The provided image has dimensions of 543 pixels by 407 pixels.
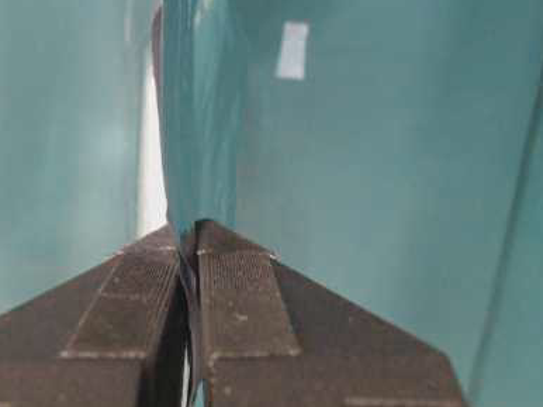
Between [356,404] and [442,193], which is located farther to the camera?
[442,193]

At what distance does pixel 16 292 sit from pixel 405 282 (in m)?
0.143

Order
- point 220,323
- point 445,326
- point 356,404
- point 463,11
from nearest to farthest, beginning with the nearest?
point 356,404 < point 220,323 < point 463,11 < point 445,326

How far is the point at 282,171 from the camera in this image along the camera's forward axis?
0.322 metres

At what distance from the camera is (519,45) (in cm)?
31.7

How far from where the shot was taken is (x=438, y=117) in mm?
323

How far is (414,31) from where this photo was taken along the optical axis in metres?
0.310

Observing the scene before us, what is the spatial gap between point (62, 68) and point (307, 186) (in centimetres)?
9.4

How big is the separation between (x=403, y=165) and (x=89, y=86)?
113 mm

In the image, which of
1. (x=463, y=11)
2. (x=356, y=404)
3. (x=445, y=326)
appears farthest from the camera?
(x=445, y=326)

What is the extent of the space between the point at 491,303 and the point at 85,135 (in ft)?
0.543

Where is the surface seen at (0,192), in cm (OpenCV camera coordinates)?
(-9.3, -0.4, 31.0)

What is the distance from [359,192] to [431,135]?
32 mm

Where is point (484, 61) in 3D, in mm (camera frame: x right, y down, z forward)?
(72, -48, 318)

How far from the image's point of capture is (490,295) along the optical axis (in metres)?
0.352

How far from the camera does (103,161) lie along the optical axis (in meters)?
0.311

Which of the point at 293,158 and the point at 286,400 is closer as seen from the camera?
the point at 286,400

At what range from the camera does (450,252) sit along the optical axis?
34.3 centimetres

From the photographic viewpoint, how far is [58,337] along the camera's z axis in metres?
0.095

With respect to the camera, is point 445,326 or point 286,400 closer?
point 286,400

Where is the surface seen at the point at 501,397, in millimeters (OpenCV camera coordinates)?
(91, 77, 371)

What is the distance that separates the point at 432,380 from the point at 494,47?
0.249 meters

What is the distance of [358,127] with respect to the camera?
0.320 metres
